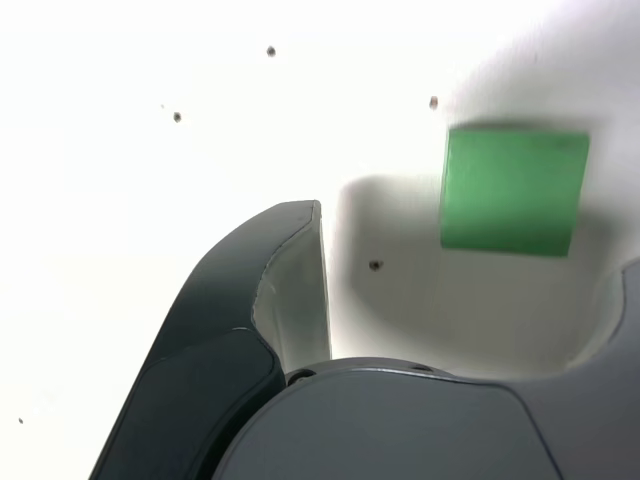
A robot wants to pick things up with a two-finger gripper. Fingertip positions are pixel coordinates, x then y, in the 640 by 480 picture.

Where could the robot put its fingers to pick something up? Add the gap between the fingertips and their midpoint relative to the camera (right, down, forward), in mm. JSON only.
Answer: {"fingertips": [[415, 188], [602, 196]], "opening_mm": 69, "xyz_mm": [75, -20, 157]}

